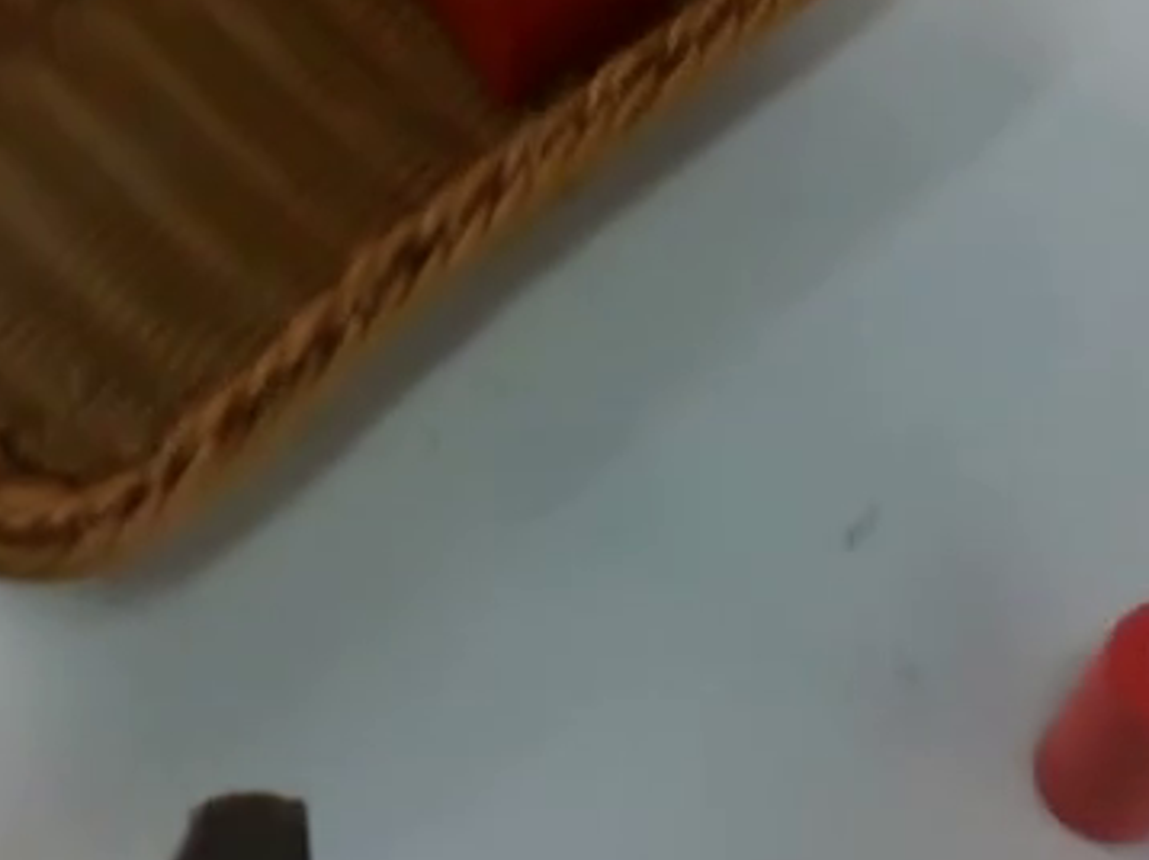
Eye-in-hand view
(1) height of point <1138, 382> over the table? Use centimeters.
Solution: 0.0 centimetres.
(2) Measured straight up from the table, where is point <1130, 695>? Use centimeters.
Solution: 6.0 centimetres.
